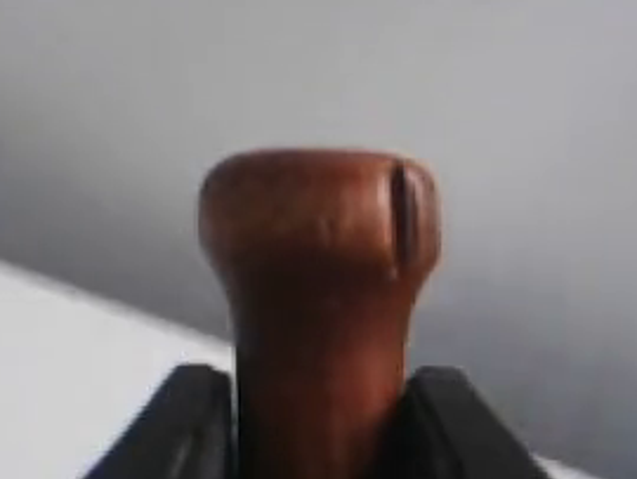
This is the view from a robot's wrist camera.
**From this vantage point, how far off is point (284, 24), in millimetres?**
589mm

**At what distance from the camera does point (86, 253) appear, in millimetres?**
667mm

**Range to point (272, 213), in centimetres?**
10.8cm

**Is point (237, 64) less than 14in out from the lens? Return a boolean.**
false

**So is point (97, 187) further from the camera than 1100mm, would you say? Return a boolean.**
false

